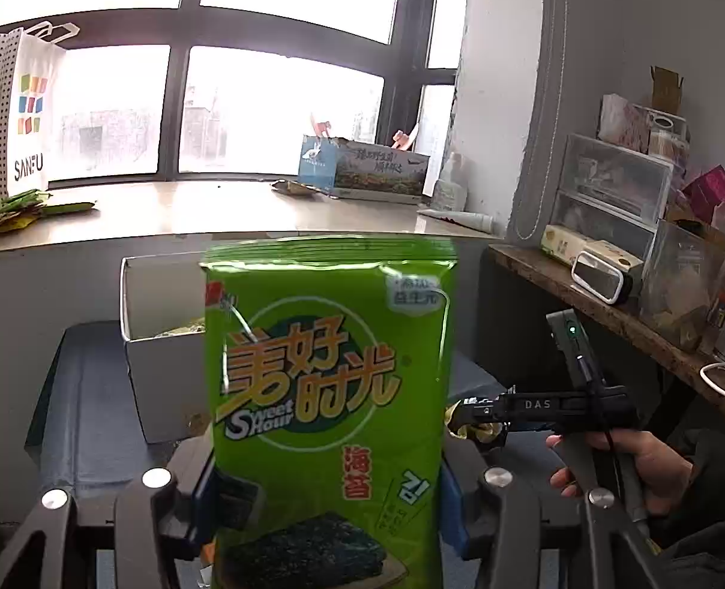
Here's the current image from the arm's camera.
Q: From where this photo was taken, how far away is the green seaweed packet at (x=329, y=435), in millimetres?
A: around 80 mm
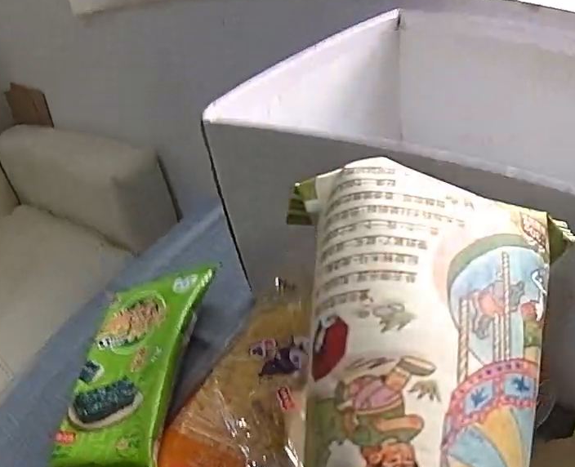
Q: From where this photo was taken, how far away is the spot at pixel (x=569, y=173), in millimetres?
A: around 332 mm
